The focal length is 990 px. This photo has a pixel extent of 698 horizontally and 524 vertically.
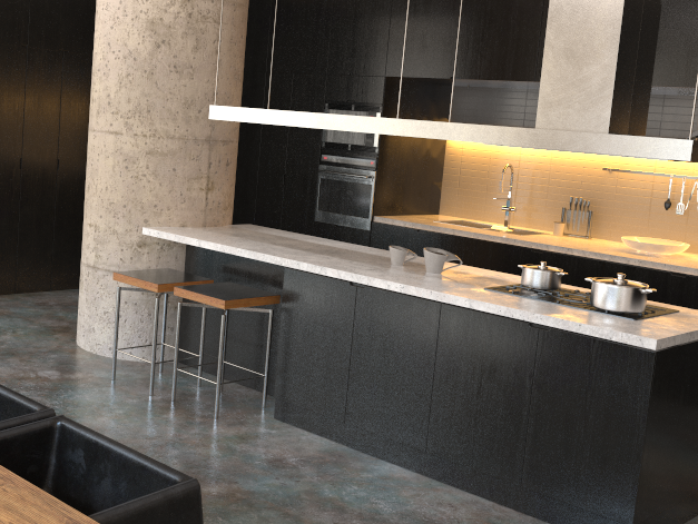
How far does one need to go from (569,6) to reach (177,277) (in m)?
2.85

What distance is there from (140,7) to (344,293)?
2530mm

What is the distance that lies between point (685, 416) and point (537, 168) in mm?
4454

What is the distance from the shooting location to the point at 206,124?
6.65m

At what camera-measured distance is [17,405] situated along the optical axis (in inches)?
129

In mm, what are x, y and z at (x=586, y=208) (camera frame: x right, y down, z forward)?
(1998, -456, 8555)

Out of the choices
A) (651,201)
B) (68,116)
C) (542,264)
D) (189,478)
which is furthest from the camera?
(68,116)

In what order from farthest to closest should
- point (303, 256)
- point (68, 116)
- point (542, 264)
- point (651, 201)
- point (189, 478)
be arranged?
1. point (68, 116)
2. point (651, 201)
3. point (303, 256)
4. point (542, 264)
5. point (189, 478)

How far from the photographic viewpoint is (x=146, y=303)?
668 cm

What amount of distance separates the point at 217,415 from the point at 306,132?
4124 mm

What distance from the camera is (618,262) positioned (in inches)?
289

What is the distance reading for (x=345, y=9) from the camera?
8823 millimetres

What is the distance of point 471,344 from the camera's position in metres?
4.86

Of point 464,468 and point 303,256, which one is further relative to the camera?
point 303,256

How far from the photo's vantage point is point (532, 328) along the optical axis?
4.64m

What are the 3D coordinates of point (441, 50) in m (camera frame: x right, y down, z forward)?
(0.76, -1.74, 8.19)

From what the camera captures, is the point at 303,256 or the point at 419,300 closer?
the point at 419,300

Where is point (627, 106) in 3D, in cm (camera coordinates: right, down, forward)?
(131, -74, 477)

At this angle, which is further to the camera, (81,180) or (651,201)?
(81,180)

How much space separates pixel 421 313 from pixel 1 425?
8.16 feet

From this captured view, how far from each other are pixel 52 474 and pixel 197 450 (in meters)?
2.04

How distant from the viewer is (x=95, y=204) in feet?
22.1

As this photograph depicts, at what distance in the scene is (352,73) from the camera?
29.0 feet
